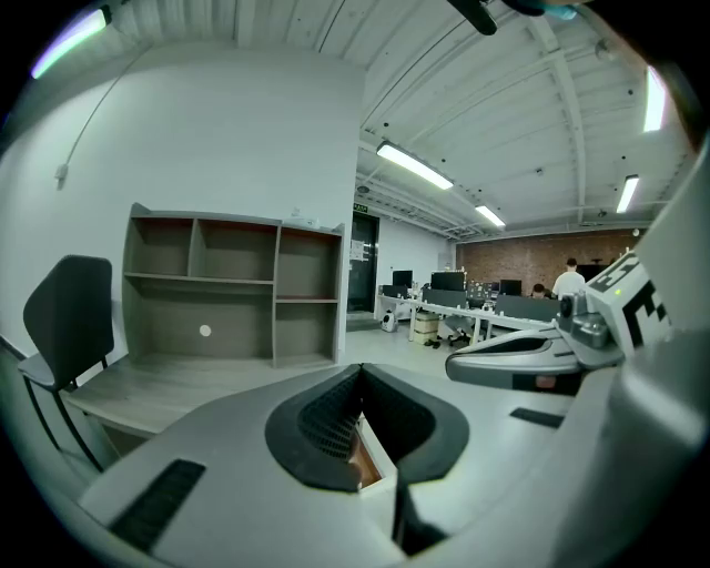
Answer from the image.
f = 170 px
Seen from the camera, the spot at (x=472, y=284) lies at a depth of 2.12m.
The z-distance from the camera to the spot at (x=427, y=135) is 1.56m.
From the spot at (x=389, y=353) to the spot at (x=251, y=326) it is 2.19m.
A straight line from the spot at (x=427, y=135) to the spot at (x=476, y=287) would be 2.12m long.
Between the spot at (x=419, y=209) and the spot at (x=308, y=138), the lens is nearest to the spot at (x=308, y=138).
Of the spot at (x=251, y=326) and the spot at (x=389, y=353), the one nearer the lens is the spot at (x=251, y=326).
